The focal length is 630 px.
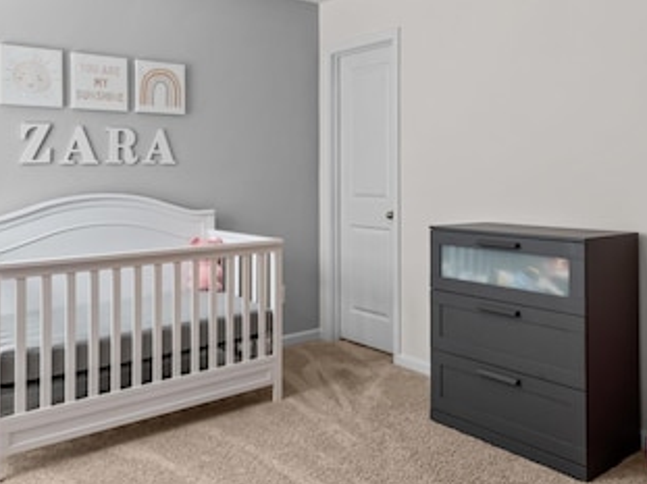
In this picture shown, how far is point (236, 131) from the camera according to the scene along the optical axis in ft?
12.3

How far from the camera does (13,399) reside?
7.79 feet

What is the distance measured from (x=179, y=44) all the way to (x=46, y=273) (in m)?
1.68

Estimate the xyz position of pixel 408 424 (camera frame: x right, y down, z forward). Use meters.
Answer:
(0.37, 0.80, 2.88)

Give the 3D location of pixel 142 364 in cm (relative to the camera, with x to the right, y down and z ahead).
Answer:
(-78, 52, 273)

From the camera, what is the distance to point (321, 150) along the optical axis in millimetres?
4176

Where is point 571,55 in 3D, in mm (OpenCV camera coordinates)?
(1114, -849, 2773)

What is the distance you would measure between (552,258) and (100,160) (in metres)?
2.23

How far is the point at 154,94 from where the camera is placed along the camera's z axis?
3.36 meters

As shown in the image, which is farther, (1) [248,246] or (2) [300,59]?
(2) [300,59]

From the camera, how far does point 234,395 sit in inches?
126

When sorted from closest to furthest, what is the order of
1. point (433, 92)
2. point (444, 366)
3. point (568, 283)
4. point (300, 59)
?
point (568, 283), point (444, 366), point (433, 92), point (300, 59)

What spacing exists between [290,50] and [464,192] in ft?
5.02

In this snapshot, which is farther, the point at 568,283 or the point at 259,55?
the point at 259,55

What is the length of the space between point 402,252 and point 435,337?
0.85m

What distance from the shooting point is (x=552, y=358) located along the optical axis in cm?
247

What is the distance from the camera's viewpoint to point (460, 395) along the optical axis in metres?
2.81

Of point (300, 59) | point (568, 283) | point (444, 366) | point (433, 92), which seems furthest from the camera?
point (300, 59)

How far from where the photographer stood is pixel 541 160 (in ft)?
9.66

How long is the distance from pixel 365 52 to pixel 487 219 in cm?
142

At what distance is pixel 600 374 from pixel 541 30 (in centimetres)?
154

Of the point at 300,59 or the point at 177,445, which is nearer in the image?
the point at 177,445

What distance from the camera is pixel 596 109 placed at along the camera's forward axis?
272 cm
